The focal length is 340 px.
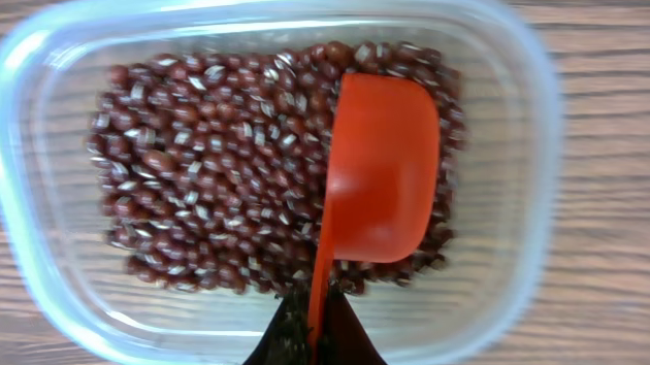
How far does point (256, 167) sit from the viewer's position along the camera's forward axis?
0.130m

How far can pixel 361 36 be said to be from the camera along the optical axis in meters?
0.148

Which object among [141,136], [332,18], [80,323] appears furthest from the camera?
[80,323]

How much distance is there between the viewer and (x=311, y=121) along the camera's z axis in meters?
0.127

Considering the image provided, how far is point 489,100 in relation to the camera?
0.156 metres

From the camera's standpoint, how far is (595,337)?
0.625 feet

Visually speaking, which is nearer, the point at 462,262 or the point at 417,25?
the point at 417,25

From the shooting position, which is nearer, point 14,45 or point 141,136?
point 141,136

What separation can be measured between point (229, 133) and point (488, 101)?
11.8 cm

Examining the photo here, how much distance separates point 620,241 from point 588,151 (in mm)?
55

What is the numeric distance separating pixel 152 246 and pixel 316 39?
0.367ft

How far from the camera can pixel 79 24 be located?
0.488 ft

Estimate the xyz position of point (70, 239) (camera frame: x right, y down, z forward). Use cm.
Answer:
(-13.9, 3.1, 18.0)

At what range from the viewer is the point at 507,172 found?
0.166 meters

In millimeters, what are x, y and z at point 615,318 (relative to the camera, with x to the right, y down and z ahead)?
(162, 76, 187)

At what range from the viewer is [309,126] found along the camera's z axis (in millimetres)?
127

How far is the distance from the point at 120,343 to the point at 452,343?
19.6 centimetres

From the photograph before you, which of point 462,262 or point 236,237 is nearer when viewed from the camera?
point 236,237

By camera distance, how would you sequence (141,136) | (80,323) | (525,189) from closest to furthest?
(141,136), (525,189), (80,323)

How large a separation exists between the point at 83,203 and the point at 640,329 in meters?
0.313

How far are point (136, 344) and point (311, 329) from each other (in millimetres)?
181

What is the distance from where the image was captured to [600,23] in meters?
0.147

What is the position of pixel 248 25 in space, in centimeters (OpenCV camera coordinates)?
(-3.4, -7.0, 14.8)
